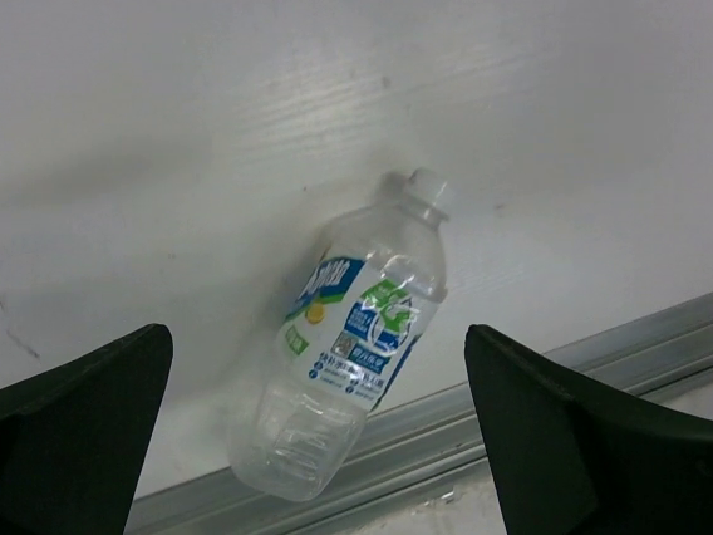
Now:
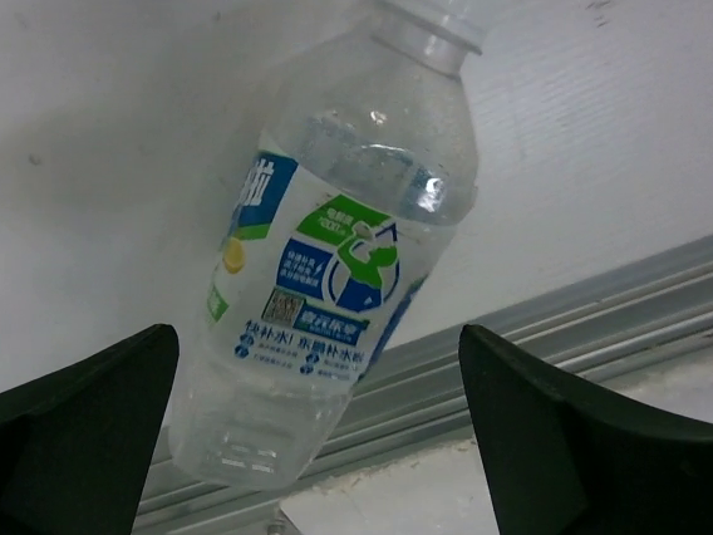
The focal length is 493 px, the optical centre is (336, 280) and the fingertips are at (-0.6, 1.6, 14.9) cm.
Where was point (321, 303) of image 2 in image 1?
[366, 343]
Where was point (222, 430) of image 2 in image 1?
[282, 439]
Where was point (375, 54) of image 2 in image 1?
[397, 215]
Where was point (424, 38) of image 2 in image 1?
[423, 210]
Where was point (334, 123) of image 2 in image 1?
[381, 245]
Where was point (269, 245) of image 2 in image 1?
[342, 306]
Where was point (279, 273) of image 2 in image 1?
[346, 322]
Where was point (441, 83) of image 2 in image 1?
[430, 232]
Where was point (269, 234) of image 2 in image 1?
[343, 299]
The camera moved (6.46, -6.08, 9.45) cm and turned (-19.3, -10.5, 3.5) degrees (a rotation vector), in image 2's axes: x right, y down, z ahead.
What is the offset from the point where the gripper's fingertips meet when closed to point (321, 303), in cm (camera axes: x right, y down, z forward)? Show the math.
Same point in image 1: (366, 343)
Lens distortion: small
Without the rotation = (366, 343) rotated by (19.3, 10.5, -3.5) degrees = (459, 169)
Shift in x = 459 - 321 = 138 px
Pixels from centre = 459 - 336 = 123 px
Depth = (focal length × move right - pixels from centre × move ahead) / shift = (493 × 6.46 - 123 × 9.45) / 138 = (3184.78 - 1162.35) / 138 = 2022.43 / 138 = 14.7 cm
Right of the camera = (x - centre x) × depth / focal length = (321 - 336) × 14.7 / 493 = -0.4 cm
Down from the camera = (y - centre y) × depth / focal length = (303 - 280) × 14.7 / 493 = 0.7 cm
From the fingertips = (right, down, depth) - fingertips = (-0.4, 0.7, 14.7) - (-0.6, 1.6, 14.9) = (0.2, -0.9, -0.2) cm
Between the fingers? maybe
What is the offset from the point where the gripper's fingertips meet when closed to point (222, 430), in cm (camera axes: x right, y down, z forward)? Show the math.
Same point in image 1: (282, 439)
Lens distortion: small
Without the rotation = (282, 439) rotated by (19.3, 10.5, -3.5) degrees = (378, 267)
Shift in y = 267 - 430 = -163 px
Pixels from centre = 267 - 280 = -13 px
Depth = (focal length × move down - pixels from centre × move ahead) / shift = (493 × (-6.08) - (-13) × 9.45) / (-163) = (-2997.44 - (-122.85)) / (-163) = -2874.59 / (-163) = 17.6 cm
Right of the camera = (x - centre x) × depth / focal length = (222 - 336) × 17.6 / 493 = -4.1 cm
Down from the camera = (y - centre y) × depth / focal length = (430 - 280) × 17.6 / 493 = 5.4 cm
From the fingertips = (right, down, depth) - fingertips = (-4.1, 5.4, 17.6) - (-0.6, 1.6, 14.9) = (-3.5, 3.8, 2.7) cm
Between the fingers? no
